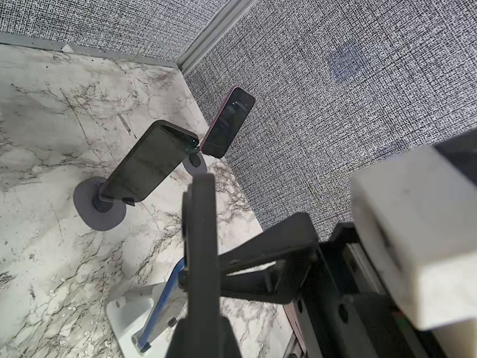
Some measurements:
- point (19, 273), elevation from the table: 0 centimeters.
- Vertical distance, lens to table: 38 centimeters.
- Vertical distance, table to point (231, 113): 14 centimeters.
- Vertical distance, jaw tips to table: 30 centimeters.
